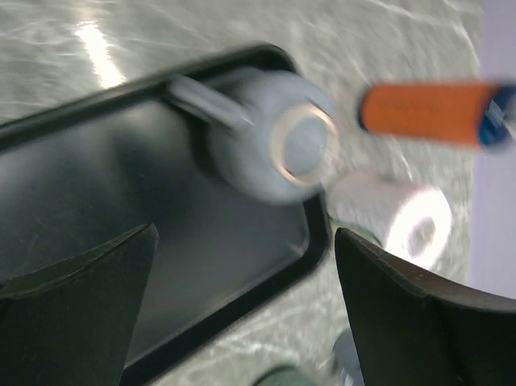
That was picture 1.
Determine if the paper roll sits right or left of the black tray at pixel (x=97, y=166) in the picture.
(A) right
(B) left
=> A
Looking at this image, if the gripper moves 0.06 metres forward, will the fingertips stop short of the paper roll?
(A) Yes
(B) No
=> A
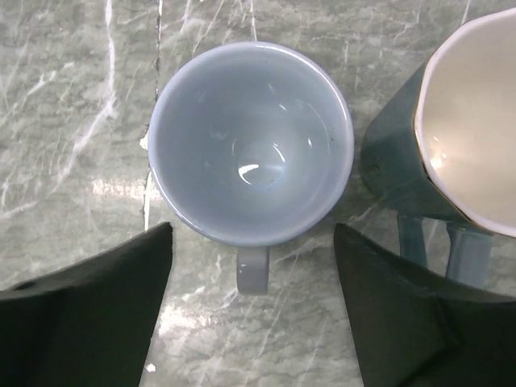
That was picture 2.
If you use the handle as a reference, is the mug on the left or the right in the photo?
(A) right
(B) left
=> A
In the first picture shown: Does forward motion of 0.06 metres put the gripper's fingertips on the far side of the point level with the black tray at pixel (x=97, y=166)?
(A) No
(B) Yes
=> A
